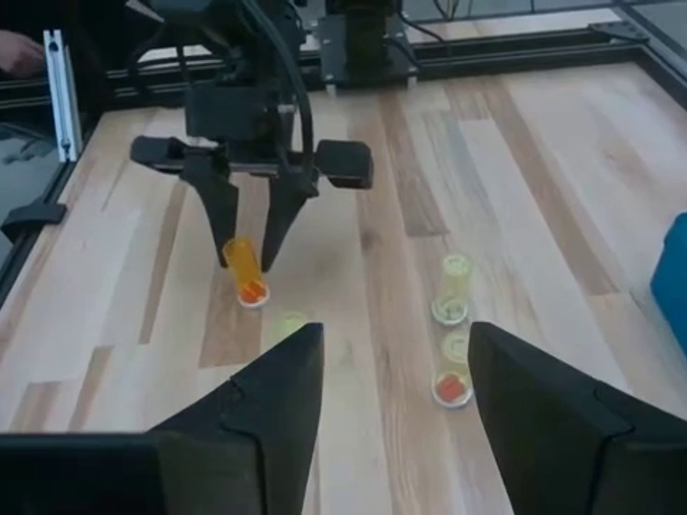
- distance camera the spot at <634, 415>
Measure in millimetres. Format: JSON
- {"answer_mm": 62}
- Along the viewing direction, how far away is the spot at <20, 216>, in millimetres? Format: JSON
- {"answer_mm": 476}
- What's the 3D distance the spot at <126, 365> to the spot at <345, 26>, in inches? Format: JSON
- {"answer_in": 18.5}
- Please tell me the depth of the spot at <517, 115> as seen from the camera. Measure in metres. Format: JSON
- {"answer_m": 0.548}
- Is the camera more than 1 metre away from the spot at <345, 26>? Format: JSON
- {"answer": false}
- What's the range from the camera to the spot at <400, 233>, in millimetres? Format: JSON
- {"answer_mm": 432}
